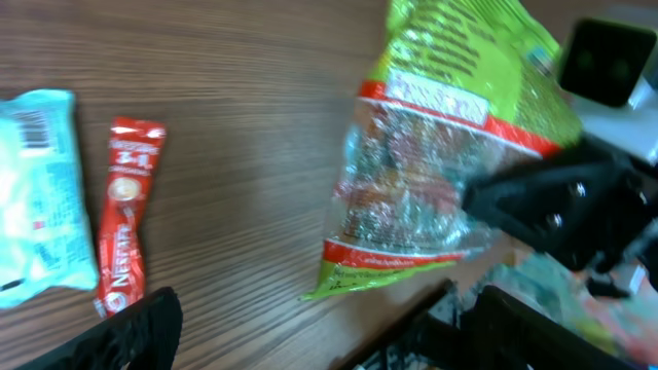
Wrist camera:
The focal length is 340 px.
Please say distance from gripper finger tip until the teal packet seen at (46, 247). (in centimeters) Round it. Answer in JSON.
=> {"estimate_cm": 21}
